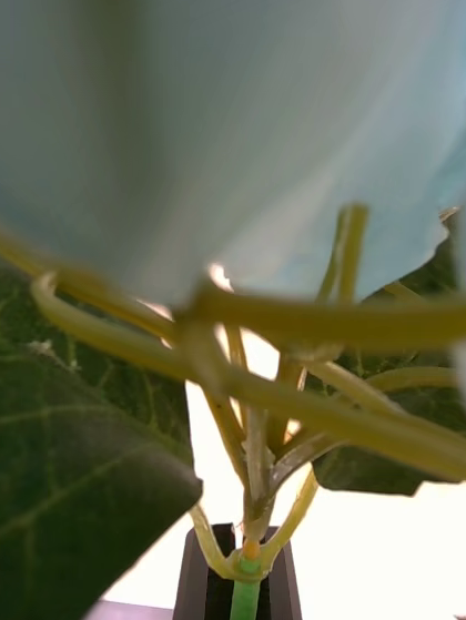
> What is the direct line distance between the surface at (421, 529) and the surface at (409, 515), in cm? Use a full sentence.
The direct distance between the surface at (421, 529) and the surface at (409, 515) works out to 2.1 cm.
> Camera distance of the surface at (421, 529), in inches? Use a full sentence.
The distance between the lens and the surface at (421, 529) is 15.7 in.
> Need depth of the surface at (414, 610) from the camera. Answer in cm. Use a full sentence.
The distance from the camera to the surface at (414, 610) is 43.7 cm.
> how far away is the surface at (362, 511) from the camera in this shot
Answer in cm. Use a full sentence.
The camera is separated from the surface at (362, 511) by 40.0 cm.
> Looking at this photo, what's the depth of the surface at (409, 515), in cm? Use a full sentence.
In this image, the depth of the surface at (409, 515) is roughly 39.3 cm.
